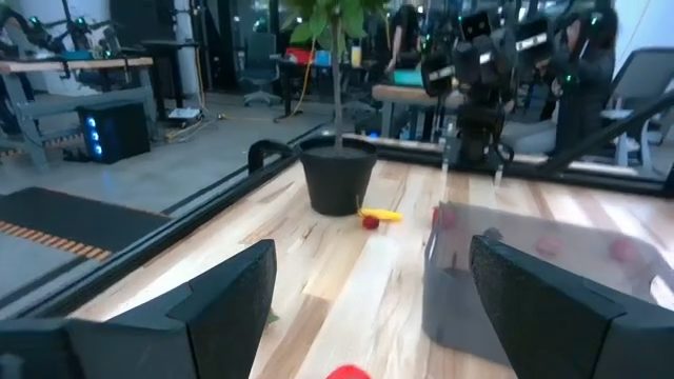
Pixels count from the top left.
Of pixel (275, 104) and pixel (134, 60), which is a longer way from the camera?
It's pixel (275, 104).
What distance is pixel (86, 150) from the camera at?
Around 10.7 feet.
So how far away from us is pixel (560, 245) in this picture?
The camera is 1.2 feet from pixel (560, 245).
